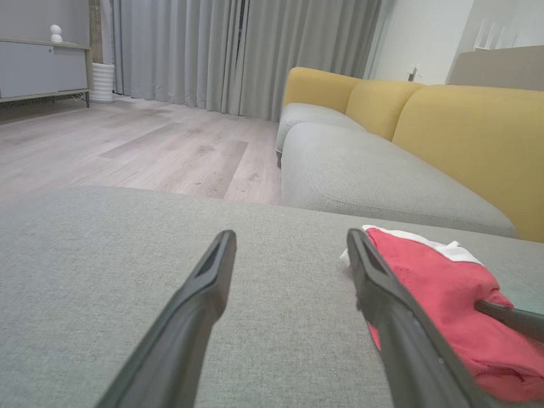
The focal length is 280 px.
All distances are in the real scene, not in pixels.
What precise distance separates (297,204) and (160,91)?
11.135 feet

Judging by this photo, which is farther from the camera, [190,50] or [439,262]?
[190,50]

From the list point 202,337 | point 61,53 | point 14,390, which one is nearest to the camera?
point 202,337

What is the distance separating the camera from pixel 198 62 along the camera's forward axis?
3.348 m

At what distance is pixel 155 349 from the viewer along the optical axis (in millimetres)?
64

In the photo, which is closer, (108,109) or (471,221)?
(471,221)

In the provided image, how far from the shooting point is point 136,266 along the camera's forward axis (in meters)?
0.260

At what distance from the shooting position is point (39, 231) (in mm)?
299

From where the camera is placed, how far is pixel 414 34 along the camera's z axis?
7.205 feet

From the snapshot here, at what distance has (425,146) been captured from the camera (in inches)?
48.86

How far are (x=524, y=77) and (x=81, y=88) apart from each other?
9.820 ft

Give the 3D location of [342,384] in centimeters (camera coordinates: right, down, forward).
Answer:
(4.7, 12.2, 17.8)

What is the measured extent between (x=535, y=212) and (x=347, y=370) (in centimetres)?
78.9

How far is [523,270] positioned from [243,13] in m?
3.654

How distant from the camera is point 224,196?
1.323 meters

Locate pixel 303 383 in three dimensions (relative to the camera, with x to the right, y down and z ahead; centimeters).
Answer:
(2.1, 11.9, 17.7)

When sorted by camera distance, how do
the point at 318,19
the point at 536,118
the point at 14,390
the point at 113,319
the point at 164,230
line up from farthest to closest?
the point at 318,19 > the point at 536,118 > the point at 164,230 > the point at 113,319 > the point at 14,390

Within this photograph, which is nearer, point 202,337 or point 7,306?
point 202,337

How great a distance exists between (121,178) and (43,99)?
1.970m

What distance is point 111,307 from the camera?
0.215 metres

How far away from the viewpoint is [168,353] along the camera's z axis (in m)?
0.063

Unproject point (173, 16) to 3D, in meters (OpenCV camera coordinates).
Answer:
(-1.086, -2.077, 3.191)

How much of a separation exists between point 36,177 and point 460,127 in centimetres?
173.1
